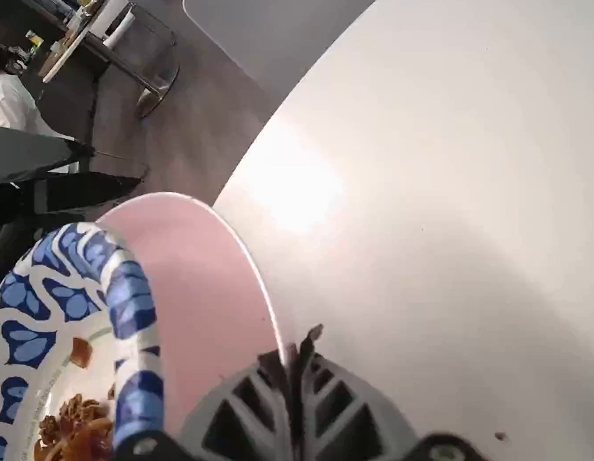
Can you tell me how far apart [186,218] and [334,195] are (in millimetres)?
163

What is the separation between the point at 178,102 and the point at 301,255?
2999 mm

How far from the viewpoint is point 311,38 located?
2.666 ft

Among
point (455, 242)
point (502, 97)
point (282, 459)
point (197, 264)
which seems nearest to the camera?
point (282, 459)

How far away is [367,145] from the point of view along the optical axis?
30.9 centimetres

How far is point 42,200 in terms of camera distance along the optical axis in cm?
30.5

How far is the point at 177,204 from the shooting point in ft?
0.521

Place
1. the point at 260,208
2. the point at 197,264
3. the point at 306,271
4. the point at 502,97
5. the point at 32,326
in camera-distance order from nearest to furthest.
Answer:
the point at 197,264
the point at 32,326
the point at 502,97
the point at 306,271
the point at 260,208

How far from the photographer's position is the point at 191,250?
16.6 cm

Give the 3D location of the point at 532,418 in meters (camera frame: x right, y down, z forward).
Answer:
(0.096, 0.076, 0.163)

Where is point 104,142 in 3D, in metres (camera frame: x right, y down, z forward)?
(-1.763, -0.815, 3.842)

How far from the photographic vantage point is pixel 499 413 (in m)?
0.173

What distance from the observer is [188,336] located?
162mm

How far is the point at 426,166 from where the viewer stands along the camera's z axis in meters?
0.264

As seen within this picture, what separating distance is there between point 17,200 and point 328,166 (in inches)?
9.02

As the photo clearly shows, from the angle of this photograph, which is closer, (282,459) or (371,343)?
(282,459)

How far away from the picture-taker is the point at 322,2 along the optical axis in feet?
2.568

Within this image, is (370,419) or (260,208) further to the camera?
(260,208)

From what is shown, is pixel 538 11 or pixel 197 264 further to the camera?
pixel 538 11

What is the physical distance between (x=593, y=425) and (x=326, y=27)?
80.8cm

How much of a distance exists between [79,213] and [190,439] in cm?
27.9

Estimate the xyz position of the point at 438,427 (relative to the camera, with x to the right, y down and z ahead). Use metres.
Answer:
(0.064, 0.089, 0.186)
